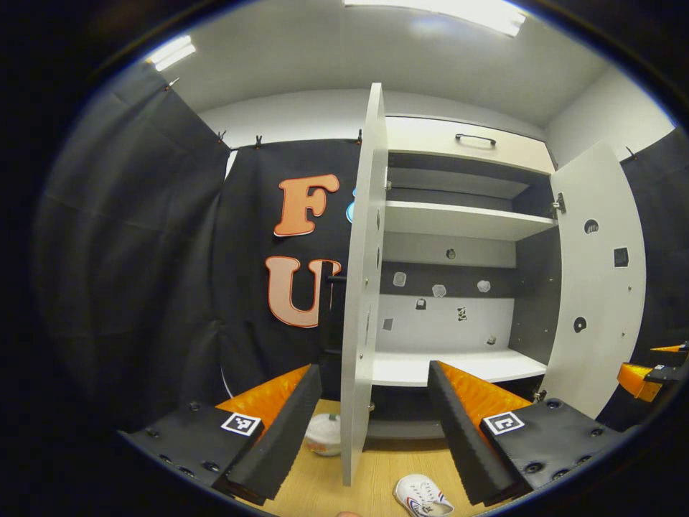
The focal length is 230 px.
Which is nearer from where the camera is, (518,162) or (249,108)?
(518,162)

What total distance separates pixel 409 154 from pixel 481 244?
0.44 meters

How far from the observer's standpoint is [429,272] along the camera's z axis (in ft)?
2.41

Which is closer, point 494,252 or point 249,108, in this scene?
point 494,252

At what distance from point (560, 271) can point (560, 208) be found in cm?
19.2

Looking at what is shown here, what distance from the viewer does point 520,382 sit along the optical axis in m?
0.45

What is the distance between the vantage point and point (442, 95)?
1.33 m

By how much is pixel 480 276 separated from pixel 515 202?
344 mm

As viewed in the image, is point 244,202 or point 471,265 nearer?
point 471,265

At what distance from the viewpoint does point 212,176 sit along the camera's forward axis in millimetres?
1046

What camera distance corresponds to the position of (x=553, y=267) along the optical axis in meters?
0.42

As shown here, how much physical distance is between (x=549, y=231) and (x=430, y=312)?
19.38 inches

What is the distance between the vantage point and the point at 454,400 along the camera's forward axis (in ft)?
0.27

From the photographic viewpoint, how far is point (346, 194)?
0.97 meters

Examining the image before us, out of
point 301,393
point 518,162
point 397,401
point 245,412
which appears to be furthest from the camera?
point 397,401

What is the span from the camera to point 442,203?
0.76 meters

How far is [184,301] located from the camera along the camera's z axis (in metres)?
0.86

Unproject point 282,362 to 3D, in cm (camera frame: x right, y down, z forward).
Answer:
(-29.5, 52.8, 91.5)

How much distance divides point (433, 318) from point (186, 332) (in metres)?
1.06

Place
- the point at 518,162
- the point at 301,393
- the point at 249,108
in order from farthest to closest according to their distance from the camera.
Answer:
the point at 249,108, the point at 518,162, the point at 301,393

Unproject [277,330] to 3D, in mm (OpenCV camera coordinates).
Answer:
(-303, 355, 938)

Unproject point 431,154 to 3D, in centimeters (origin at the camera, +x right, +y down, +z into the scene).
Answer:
(22.1, -31.4, 51.8)

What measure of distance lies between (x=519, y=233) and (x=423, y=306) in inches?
16.63
